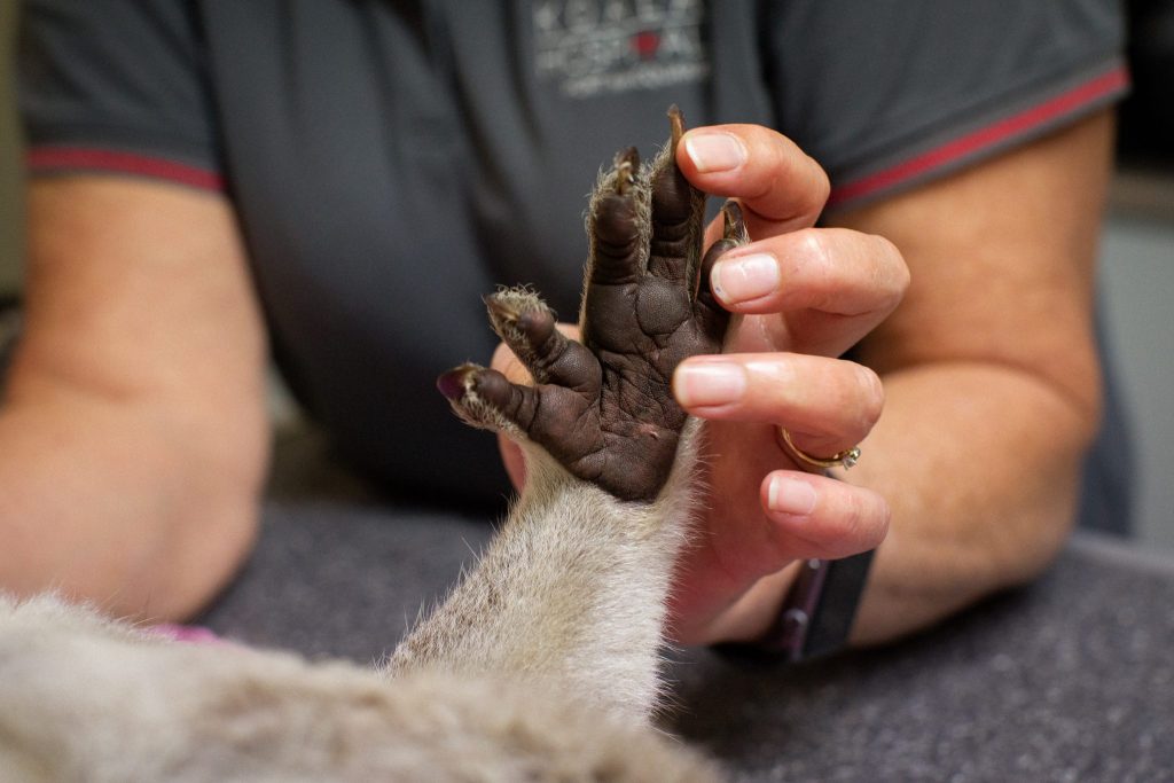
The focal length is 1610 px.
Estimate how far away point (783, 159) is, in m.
0.304
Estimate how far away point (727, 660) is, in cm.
41.3
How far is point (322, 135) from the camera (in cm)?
48.0
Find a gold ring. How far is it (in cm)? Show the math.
Location: (819, 461)
Opposite edges: (779, 443), (858, 461)
Size in the image = √((858 - 779)² + (461 - 443)²) = 81 px
Physical size ≈ 1.7 cm
Distance from the camera = focal length × physical size / size in the image = 1610 × 1.7 / 81 = 33.8 cm
